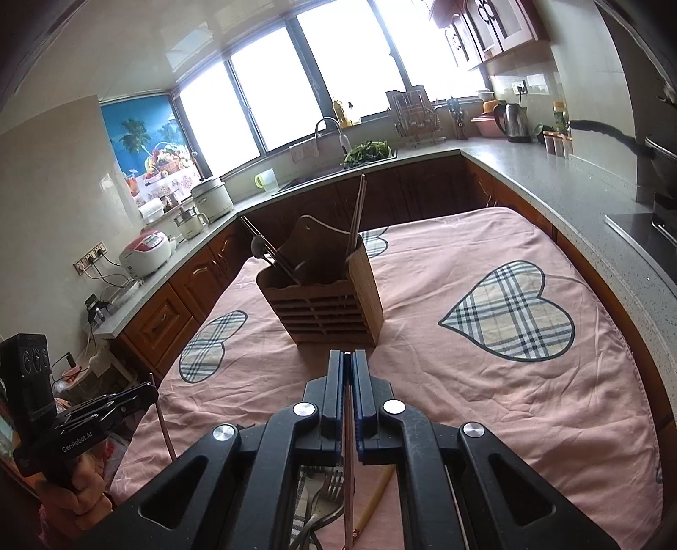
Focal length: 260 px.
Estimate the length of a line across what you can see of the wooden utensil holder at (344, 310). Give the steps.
Physical span ≈ 15.5 cm
Opposite edges: (280, 319), (376, 288)
Span in the image = √((376 - 280)² + (319 - 288)²) = 101 px
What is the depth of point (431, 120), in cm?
134.8
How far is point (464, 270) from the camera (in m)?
0.43
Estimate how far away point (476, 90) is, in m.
1.35
